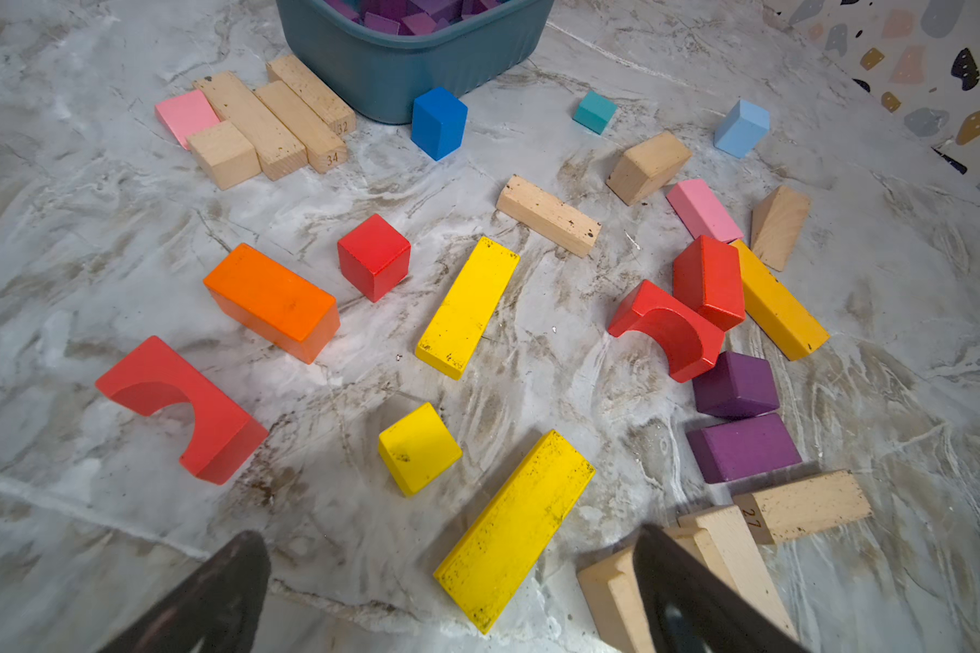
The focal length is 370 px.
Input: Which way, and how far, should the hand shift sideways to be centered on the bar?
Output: Best guess: 16.7 cm right.
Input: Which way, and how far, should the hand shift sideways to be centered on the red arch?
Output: Best guess: 13.8 cm right.
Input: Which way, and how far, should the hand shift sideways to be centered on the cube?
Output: Best guess: 16.1 cm right.
